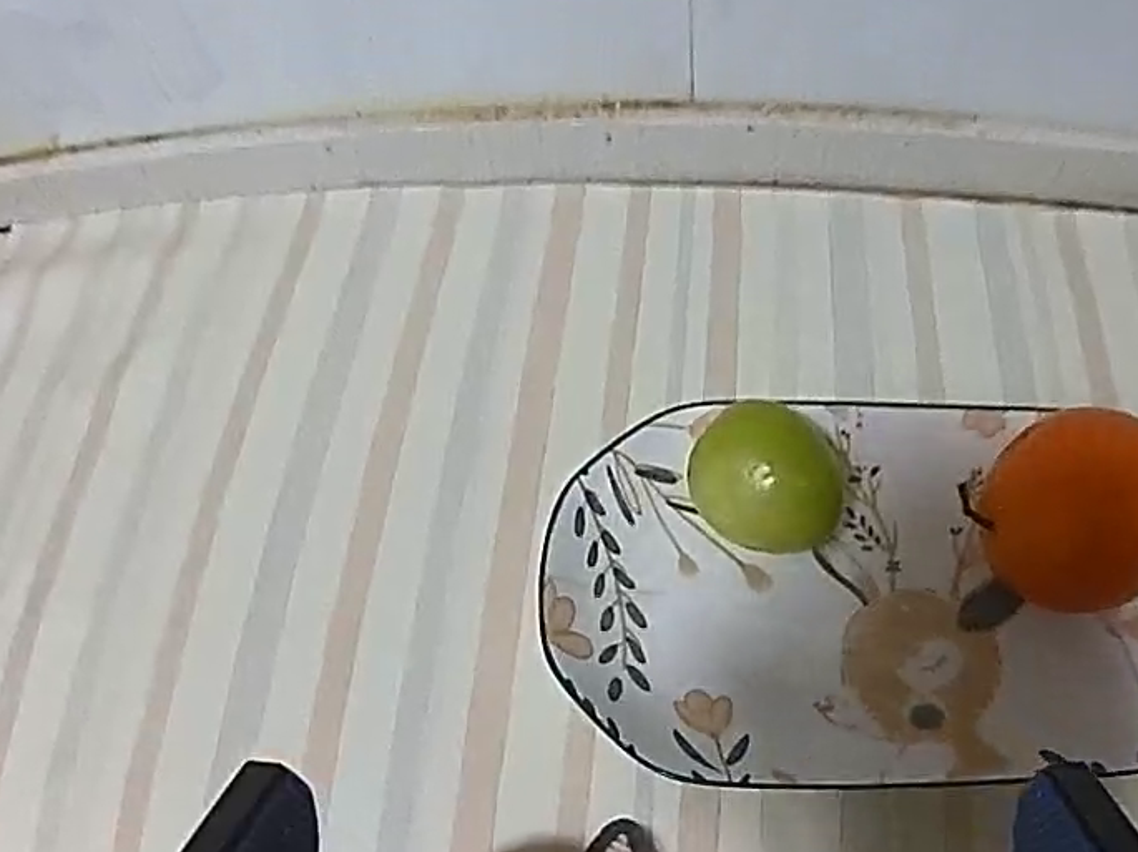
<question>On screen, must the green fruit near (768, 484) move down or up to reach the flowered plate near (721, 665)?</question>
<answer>down</answer>
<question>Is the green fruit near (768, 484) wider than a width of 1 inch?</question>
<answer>yes</answer>
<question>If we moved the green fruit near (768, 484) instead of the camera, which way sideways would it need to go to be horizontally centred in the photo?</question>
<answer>left</answer>
